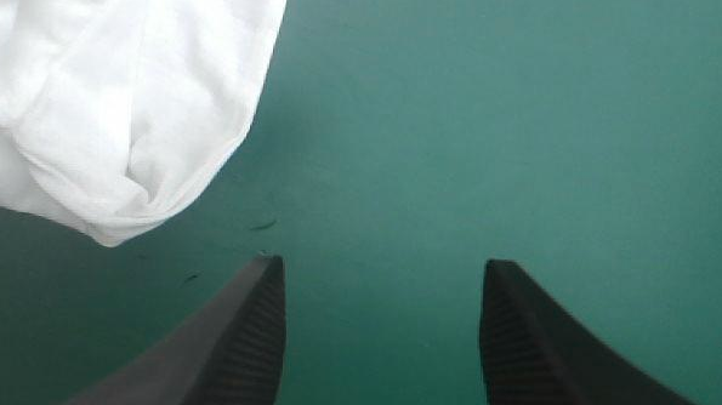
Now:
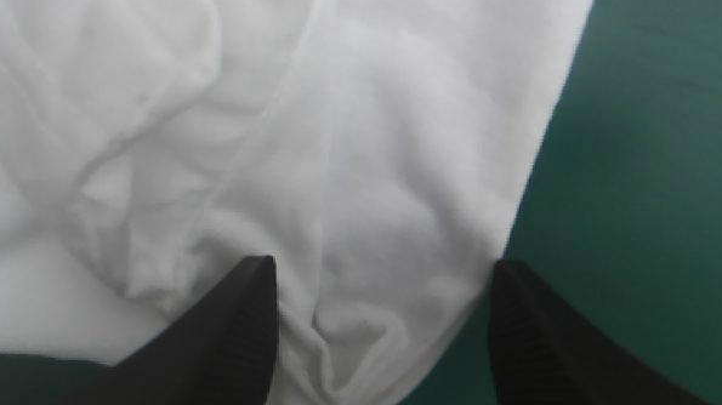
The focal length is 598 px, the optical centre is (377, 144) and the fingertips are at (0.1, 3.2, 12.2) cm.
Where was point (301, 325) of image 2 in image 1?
[118, 166]
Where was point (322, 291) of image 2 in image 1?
[134, 142]
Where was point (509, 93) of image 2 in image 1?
[253, 21]
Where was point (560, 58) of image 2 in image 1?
[281, 1]
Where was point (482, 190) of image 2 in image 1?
[239, 77]
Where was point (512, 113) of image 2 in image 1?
[255, 32]
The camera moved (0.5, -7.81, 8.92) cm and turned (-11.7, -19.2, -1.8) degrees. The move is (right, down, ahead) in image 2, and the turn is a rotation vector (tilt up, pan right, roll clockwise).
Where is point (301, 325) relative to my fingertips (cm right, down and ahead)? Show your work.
Match in image 1: (118, 166)
Lens distortion: small
Corrected for the turn = (118, 166) rotated by (11.7, 19.2, 1.8) degrees = (333, 40)
Shift in y = 40 - 325 = -285 px
Pixels from centre = 40 - 144 = -104 px
Depth = (focal length · move down - pixels from centre · move ahead) / shift = (598 · (-7.81) - (-104) · 8.92) / (-285) = (-4670.38 - (-927.68)) / (-285) = -3742.7 / (-285) = 13.1 cm
Right of the camera = (x - centre x) · depth / focal length = (301 - 377) · 13.1 / 598 = -1.7 cm
Down from the camera = (y - centre y) · depth / focal length = (325 - 144) · 13.1 / 598 = 4.0 cm
From the fingertips = (right, down, depth) - fingertips = (-1.7, 4.0, 13.1) - (0.1, 3.2, 12.2) = (-1.8, 0.8, 0.9) cm
Is that point where the fingertips would close? maybe
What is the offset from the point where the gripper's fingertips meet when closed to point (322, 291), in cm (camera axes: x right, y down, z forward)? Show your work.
Match in image 1: (134, 142)
Lens distortion: small
Corrected for the turn = (134, 142) rotated by (11.7, 19.2, 1.8) degrees = (346, 17)
Shift in y = 17 - 291 = -274 px
Pixels from centre = 17 - 144 = -127 px
Depth = (focal length · move down - pixels from centre · move ahead) / shift = (598 · (-7.81) - (-127) · 8.92) / (-274) = (-4670.38 - (-1132.84)) / (-274) = -3537.54 / (-274) = 12.9 cm
Right of the camera = (x - centre x) · depth / focal length = (322 - 377) · 12.9 / 598 = -1.2 cm
Down from the camera = (y - centre y) · depth / focal length = (291 - 144) · 12.9 / 598 = 3.2 cm
From the fingertips = (right, down, depth) - fingertips = (-1.2, 3.2, 12.9) - (0.1, 3.2, 12.2) = (-1.3, 0.0, 0.7) cm
Is that point where the fingertips would close? maybe
